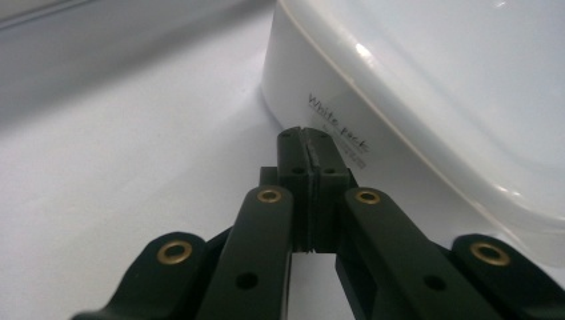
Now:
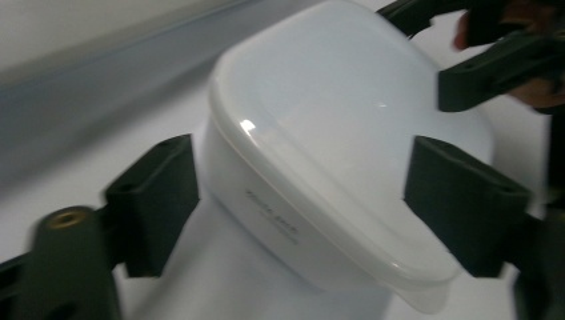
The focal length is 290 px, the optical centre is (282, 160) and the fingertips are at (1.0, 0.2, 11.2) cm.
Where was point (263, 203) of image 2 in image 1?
[327, 112]
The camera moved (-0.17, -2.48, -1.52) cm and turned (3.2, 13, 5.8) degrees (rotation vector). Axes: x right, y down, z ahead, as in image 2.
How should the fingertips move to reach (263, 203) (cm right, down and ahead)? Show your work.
In image 1: (327, 112)
Lens distortion: small
With the camera's turn undone = (327, 112) rotated by (-3.2, -13, -5.8) degrees = (257, 128)
Shift in y = 128 - 203 = -75 px
Pixels from centre = 128 - 160 = -32 px
Depth = (focal length * move down - pixels from centre * move ahead) / shift = (290 * (-2.48) - (-32) * (-1.52)) / (-75) = (-719.2 - 48.64) / (-75) = -767.84 / (-75) = 10.2 cm
Right of the camera = (x - centre x) * depth / focal length = (263 - 282) * 10.2 / 290 = -0.7 cm
Down from the camera = (y - centre y) * depth / focal length = (203 - 160) * 10.2 / 290 = 1.5 cm
From the fingertips = (right, down, depth) - fingertips = (-0.7, 1.5, 10.2) - (1.0, 0.2, 11.2) = (-1.7, 1.3, -1.0) cm
Is that point where the fingertips would close? yes
